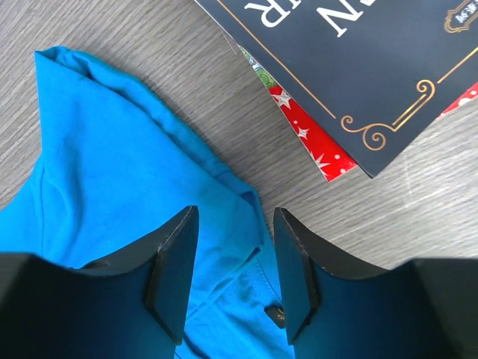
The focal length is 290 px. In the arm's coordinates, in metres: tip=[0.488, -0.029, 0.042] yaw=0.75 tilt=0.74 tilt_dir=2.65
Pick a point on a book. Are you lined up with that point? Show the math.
Book: at (374, 69)
Going straight down, the gripper lands at: (241, 207)
Gap right in the picture ≈ 0.059 m
Gap up in the picture ≈ 0.064 m
Picture right, in the arm's axes = (cos(yaw), sin(yaw)) = (cos(0.75), sin(0.75)) = (0.732, 0.682)
Picture up, in the arm's axes = (-sin(yaw), cos(yaw)) = (-0.682, 0.732)
Move = gap right × picture right + gap up × picture up = 0.059 × (0.732, 0.682) + 0.064 × (-0.682, 0.732) = (0.000, 0.087) m
Target = tip + move = (0.488, -0.029) + (0.000, 0.087) = (0.488, 0.058) m
Distance to move = √(0.000² + 0.087²) = 0.087 m
Lined up (within 0.02 m)? 0.087 ≥ 0.02, so no
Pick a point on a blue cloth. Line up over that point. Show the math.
Blue cloth: at (120, 164)
Going straight down, the gripper lands at: (241, 207)
Gap right in the picture ≈ -0.073 m
Gap up in the picture ≈ 0.021 m
Picture right, in the arm's axes = (cos(yaw), sin(yaw)) = (cos(0.75), sin(0.75)) = (0.732, 0.682)
Picture up, in the arm's axes = (-sin(yaw), cos(yaw)) = (-0.682, 0.732)
Move = gap right × picture right + gap up × picture up = -0.073 × (0.732, 0.682) + 0.021 × (-0.682, 0.732) = (-0.068, -0.034) m
Target = tip + move = (0.488, -0.029) + (-0.068, -0.034) = (0.420, -0.063) m
Distance to move = √((-0.068)² + (-0.034)²) = 0.076 m
Lined up already (within 0.02 m)? 0.076 ≥ 0.02, so no
